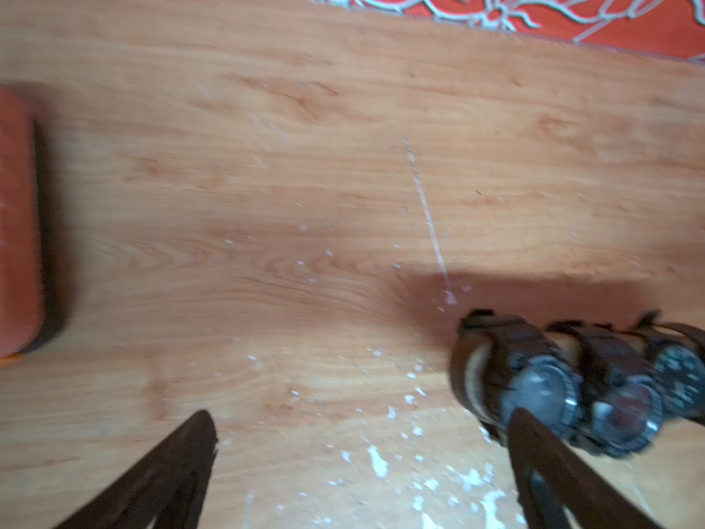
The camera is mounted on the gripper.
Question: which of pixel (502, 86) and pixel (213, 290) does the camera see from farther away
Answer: pixel (502, 86)

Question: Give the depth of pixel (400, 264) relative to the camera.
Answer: 27.8 cm

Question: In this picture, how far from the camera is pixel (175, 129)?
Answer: 28.2 cm

